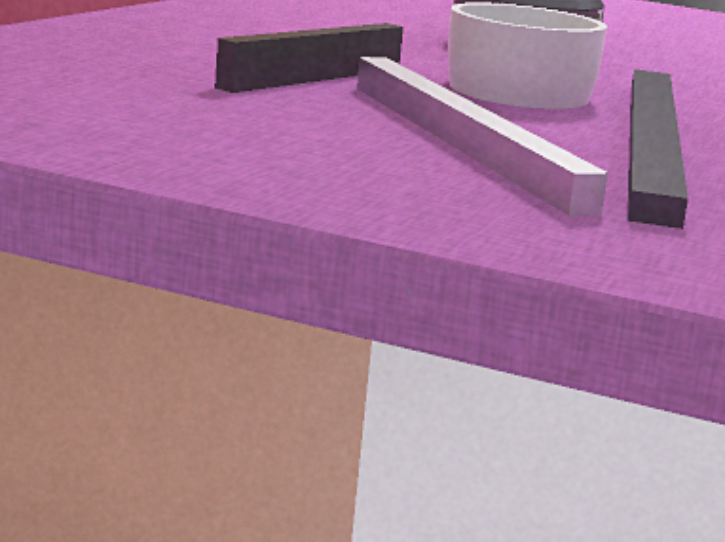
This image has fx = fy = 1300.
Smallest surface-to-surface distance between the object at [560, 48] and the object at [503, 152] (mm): 34
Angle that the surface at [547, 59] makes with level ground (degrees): 87
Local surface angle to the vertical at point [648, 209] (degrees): 0
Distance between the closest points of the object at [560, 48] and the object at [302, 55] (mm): 26
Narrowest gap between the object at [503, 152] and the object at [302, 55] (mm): 19
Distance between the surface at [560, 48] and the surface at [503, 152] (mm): 131
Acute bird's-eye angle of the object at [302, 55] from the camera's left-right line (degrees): 51
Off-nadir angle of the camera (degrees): 71
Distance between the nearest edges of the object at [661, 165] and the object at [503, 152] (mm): 8
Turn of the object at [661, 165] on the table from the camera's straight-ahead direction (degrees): 10
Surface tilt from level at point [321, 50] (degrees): 90
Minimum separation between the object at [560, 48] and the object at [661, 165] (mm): 18
